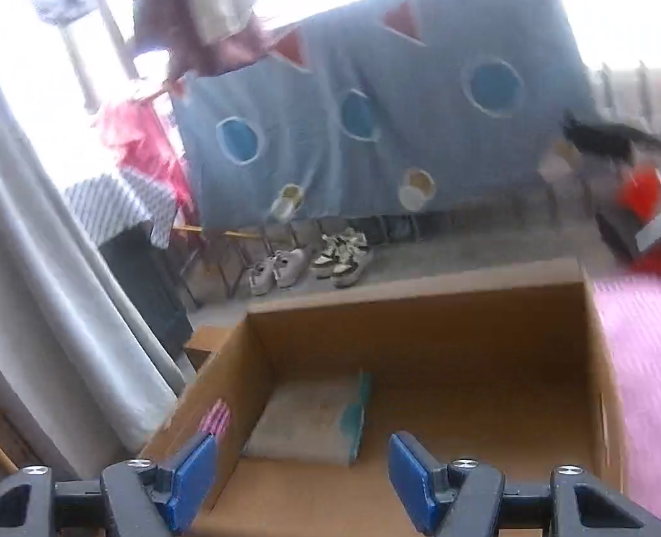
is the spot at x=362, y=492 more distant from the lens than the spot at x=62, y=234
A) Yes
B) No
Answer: B)
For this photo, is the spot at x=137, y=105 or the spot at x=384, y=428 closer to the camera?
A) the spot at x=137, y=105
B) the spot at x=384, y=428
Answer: B)
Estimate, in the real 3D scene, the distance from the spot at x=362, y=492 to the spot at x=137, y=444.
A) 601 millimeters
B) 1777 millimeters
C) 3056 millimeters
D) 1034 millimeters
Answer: D)
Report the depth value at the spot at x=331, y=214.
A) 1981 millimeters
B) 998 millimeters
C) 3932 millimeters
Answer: A)
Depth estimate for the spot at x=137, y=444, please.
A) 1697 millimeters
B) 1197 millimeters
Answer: B)
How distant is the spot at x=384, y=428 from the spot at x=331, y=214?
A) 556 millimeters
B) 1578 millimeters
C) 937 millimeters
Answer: B)
